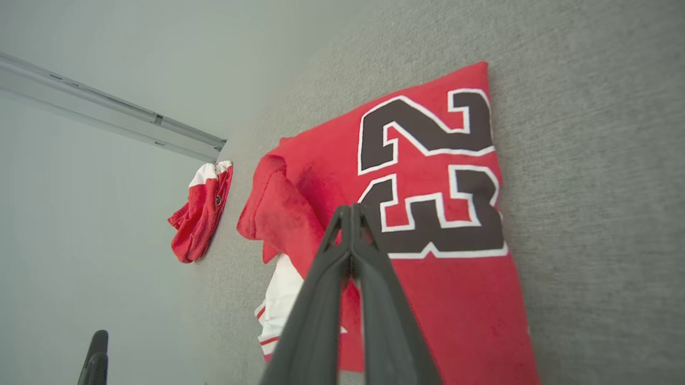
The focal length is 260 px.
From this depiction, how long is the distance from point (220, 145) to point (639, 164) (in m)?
1.339

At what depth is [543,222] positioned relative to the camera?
12.3 cm

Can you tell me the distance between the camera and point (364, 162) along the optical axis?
6.79 inches

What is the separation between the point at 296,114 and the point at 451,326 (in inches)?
12.14

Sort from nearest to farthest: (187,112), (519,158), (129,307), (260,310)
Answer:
1. (519,158)
2. (260,310)
3. (129,307)
4. (187,112)

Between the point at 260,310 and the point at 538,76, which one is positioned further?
the point at 260,310

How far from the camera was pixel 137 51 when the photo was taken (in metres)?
0.769

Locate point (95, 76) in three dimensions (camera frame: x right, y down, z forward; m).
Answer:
(-0.863, -0.404, 0.883)

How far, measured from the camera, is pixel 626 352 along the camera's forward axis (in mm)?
93

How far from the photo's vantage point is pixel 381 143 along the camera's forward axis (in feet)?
0.550

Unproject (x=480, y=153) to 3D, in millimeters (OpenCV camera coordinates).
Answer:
(73, -20, 139)

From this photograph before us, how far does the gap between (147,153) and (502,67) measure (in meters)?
1.236

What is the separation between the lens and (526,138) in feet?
0.453

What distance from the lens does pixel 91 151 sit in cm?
90.9

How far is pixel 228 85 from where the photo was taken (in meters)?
0.882

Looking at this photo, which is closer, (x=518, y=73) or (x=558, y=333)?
(x=558, y=333)

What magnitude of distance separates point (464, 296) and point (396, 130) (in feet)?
0.321

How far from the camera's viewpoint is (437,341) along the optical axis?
4.69 inches

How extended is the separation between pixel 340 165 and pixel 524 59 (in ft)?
0.436

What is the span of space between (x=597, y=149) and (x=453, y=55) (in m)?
0.114

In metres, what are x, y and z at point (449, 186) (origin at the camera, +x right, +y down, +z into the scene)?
(0.052, -0.002, 0.129)

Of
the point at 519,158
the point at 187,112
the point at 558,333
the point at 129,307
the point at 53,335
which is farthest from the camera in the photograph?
the point at 187,112
